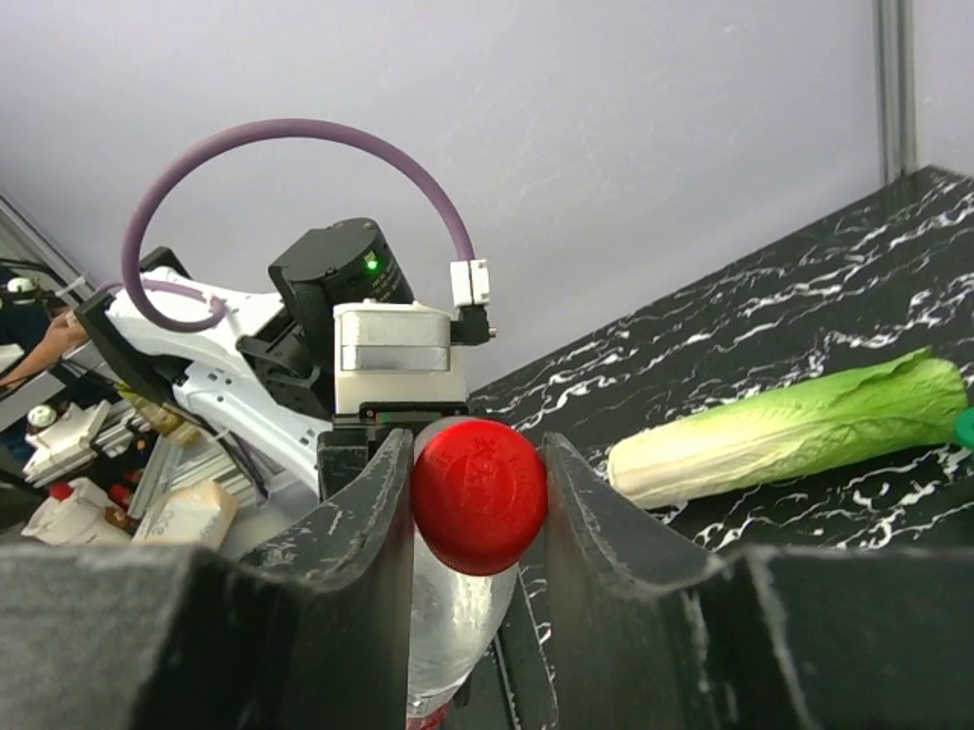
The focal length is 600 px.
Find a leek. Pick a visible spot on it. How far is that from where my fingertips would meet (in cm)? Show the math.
Where the fingertips would meet: pixel (485, 449), depth ≈ 14.9 cm
Leek: pixel (849, 417), depth ≈ 48.9 cm
Ahead = object depth − fingertip depth = 48.9 − 14.9 = 34.0 cm
Right of the fingertips ≈ 29.7 cm
Down from the fingertips ≈ 1.9 cm
Distance = √(ahead² + right² + down²) = √(34.0² + 29.7² + 1.9²) = 45.2 cm
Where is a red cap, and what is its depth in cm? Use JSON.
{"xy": [478, 495], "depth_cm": 11.9}
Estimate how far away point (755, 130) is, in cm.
77.1
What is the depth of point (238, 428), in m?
0.544
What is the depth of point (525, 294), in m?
0.838
